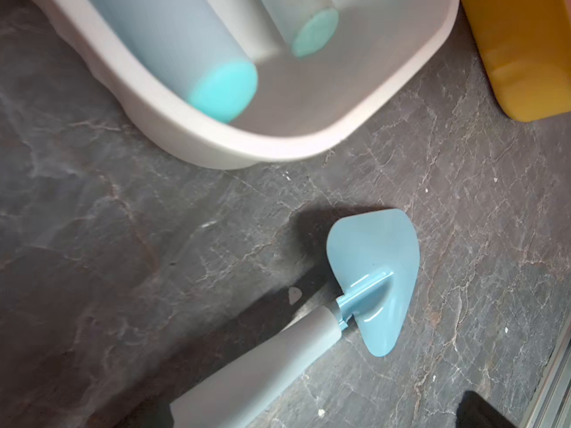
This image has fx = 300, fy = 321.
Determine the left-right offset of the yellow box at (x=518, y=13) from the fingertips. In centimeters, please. The left/right displacement of the yellow box at (x=518, y=13) relative to the tool tip is 15.2cm right.
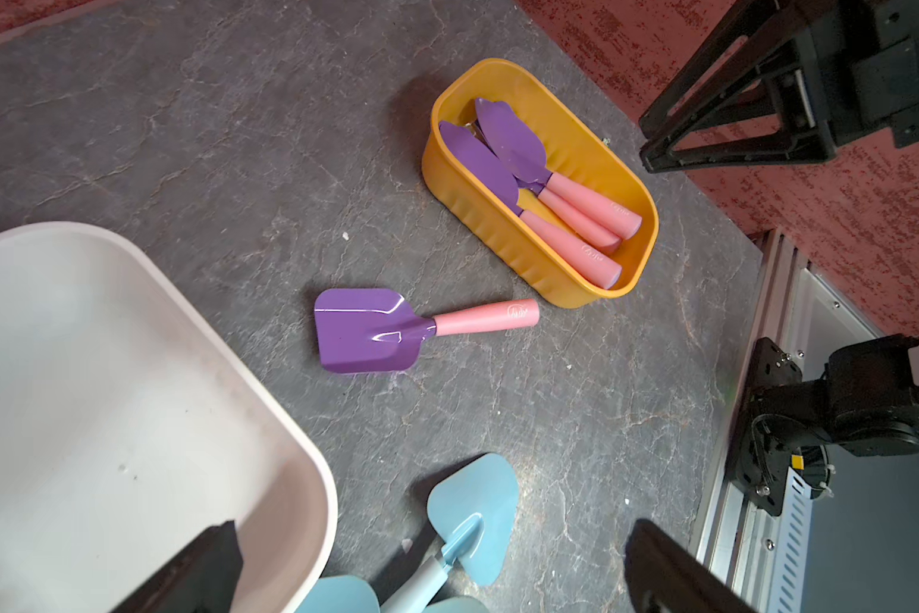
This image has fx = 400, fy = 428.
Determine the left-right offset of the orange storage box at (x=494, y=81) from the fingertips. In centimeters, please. The left/right displacement of the orange storage box at (x=494, y=81) relative to the tool tip is 7.1cm right.
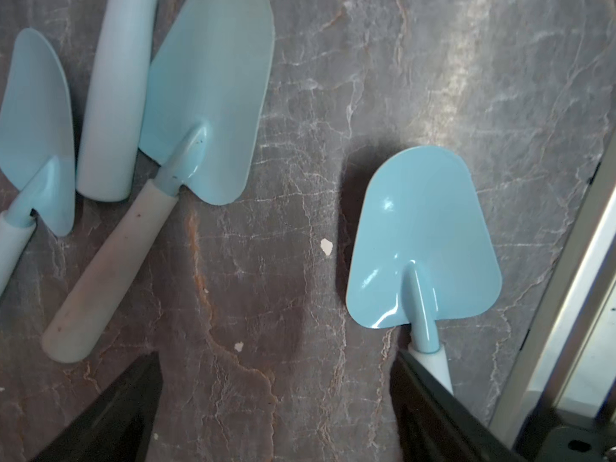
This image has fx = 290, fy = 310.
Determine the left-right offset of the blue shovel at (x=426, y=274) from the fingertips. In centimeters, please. The left/right displacement of the blue shovel at (x=426, y=274) relative to the tool tip is 7.8cm right.
